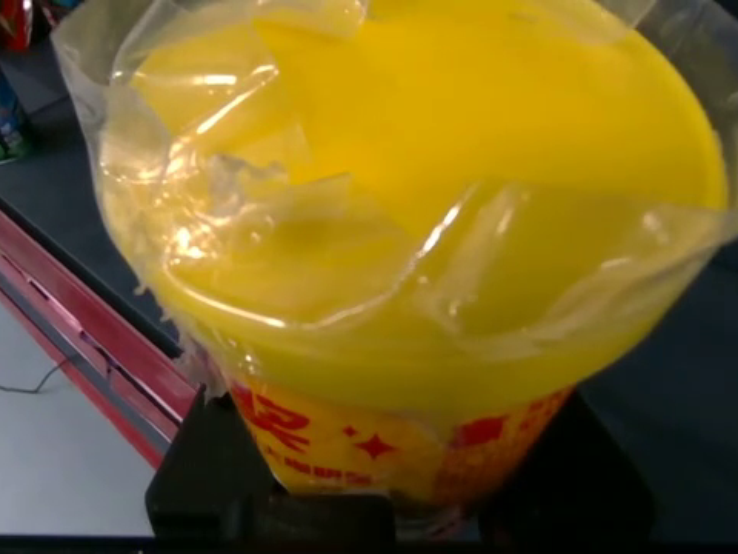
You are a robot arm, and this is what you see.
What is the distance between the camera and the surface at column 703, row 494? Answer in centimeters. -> The depth is 27.3 centimeters.
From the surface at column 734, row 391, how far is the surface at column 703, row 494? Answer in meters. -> Close to 0.071 meters.
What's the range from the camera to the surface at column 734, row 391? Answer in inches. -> 12.2 inches.
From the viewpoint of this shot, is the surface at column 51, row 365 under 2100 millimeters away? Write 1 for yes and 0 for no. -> 1
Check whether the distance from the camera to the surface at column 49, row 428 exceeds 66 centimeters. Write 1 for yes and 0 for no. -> 1
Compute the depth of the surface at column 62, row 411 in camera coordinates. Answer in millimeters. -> Approximately 1224 millimeters.
